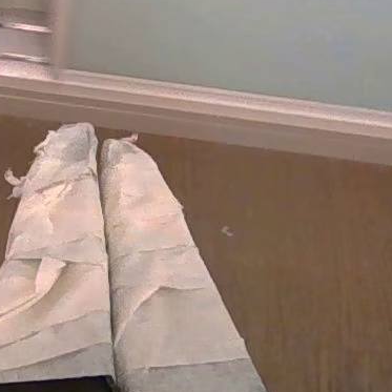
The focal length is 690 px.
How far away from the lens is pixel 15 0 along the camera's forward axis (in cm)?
75.4

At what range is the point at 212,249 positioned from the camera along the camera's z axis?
2.540ft

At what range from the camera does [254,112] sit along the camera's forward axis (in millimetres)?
783

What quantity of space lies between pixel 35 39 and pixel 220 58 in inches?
8.03

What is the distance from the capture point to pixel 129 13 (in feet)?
2.110

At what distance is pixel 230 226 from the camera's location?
2.591 ft

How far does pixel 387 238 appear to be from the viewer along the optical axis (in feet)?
2.721

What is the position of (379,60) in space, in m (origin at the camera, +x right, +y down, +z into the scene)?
(0.170, -0.131, 0.716)

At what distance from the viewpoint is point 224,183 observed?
0.809 m

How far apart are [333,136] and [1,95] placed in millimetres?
374

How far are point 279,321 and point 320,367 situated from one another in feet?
0.190

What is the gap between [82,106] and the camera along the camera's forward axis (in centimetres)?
76.4

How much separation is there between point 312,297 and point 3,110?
0.398 metres

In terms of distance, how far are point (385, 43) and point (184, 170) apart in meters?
0.244

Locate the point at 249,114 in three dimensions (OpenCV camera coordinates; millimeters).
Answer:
(54, -89, 785)

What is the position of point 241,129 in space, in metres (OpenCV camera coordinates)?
(0.046, -0.075, 0.806)

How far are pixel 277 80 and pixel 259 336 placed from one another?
267 mm

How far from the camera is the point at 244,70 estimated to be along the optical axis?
73.5 cm
